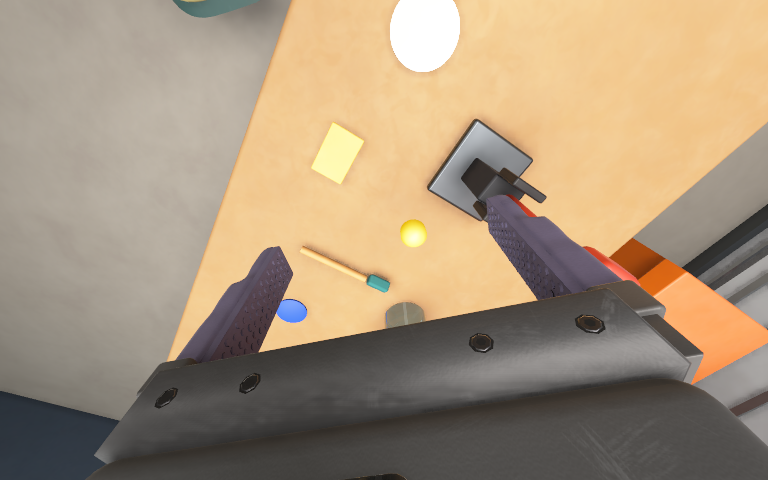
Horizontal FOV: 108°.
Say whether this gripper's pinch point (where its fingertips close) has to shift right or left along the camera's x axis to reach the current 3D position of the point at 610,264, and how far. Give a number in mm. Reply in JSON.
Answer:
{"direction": "right", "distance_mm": 168}

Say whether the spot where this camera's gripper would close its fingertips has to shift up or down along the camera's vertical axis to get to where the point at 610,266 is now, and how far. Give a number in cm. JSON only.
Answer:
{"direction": "down", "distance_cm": 2.0}

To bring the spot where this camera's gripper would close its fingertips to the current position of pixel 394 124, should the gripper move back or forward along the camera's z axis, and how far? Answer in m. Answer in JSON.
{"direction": "forward", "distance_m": 0.315}

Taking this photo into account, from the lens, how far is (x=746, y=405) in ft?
3.937

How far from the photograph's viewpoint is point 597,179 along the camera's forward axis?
0.518 meters

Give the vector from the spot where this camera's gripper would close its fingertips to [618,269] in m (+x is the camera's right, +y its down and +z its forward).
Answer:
(0.175, 0.023, 0.057)

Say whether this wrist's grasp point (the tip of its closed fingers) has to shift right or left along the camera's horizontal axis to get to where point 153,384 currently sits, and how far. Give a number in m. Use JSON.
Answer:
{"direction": "left", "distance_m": 0.056}

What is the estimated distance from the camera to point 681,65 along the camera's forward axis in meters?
0.431

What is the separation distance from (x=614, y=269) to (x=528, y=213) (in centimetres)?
13.1

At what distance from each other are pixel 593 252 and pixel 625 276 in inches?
1.02

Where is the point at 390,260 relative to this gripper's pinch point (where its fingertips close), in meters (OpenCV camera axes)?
(0.014, 0.044, 0.448)

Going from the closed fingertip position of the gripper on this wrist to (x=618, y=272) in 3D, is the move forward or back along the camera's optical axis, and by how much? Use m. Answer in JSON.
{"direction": "forward", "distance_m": 0.056}

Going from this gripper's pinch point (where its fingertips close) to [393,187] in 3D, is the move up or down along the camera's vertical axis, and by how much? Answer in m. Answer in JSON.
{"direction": "up", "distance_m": 0.096}

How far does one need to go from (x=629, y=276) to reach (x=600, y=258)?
25mm

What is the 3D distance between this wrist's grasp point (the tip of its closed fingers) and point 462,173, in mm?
383

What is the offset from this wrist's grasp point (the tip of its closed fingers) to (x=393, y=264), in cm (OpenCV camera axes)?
(2.1, 5.3, 45.3)

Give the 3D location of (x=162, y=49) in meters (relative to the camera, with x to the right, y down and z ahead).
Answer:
(-0.843, -0.725, 1.074)

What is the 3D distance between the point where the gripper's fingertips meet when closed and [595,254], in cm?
17.8

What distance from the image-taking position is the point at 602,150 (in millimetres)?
493

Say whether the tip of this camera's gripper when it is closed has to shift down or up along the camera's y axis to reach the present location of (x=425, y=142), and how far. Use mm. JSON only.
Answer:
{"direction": "up", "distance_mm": 166}
